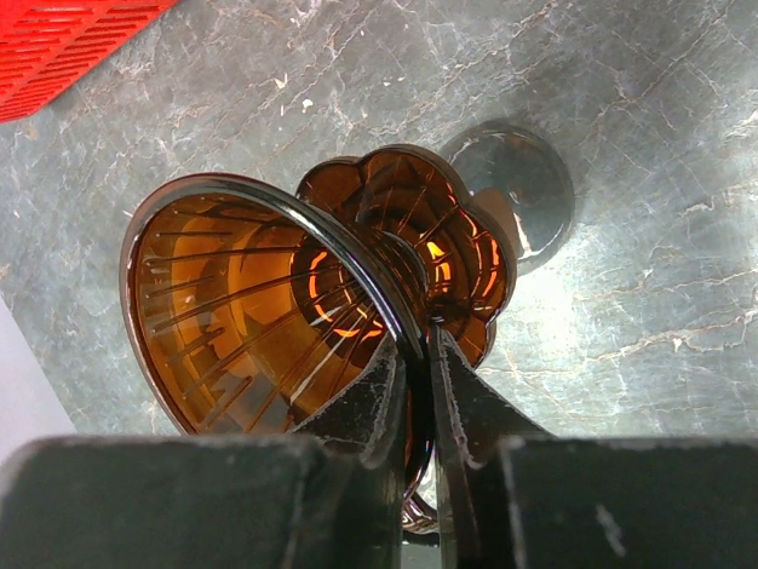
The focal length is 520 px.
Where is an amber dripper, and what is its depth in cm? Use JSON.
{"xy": [273, 279], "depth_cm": 18.2}
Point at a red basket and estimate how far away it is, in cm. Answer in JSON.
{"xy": [10, 41], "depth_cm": 30.9}
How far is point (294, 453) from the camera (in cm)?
3.7
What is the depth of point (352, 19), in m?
0.315
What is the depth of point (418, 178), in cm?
17.6
